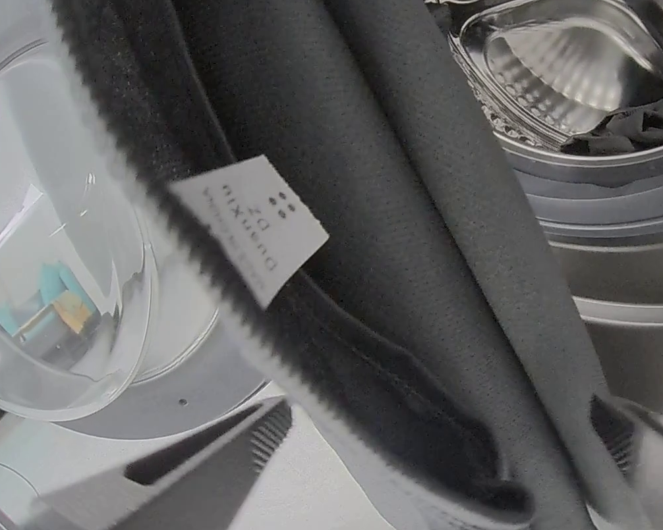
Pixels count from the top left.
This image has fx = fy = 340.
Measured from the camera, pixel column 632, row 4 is 205 millimeters away.
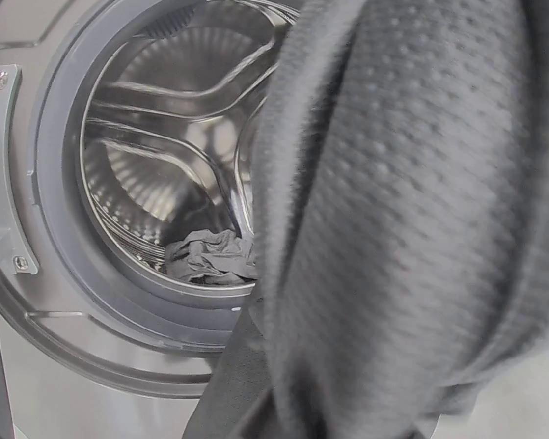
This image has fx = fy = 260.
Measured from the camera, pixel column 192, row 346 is 217 millimeters away.
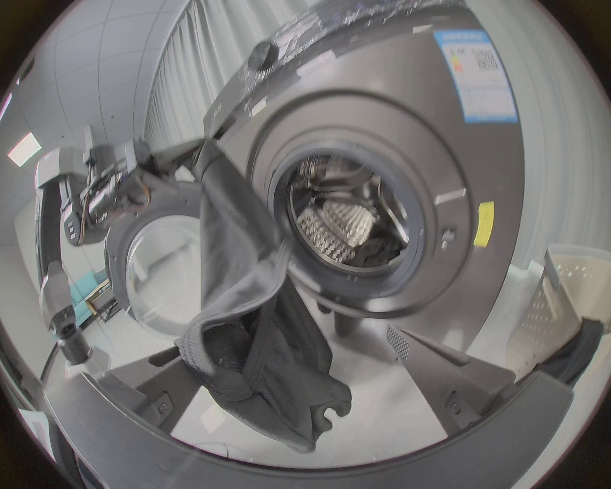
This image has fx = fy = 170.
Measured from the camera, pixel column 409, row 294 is 263 millimeters away.
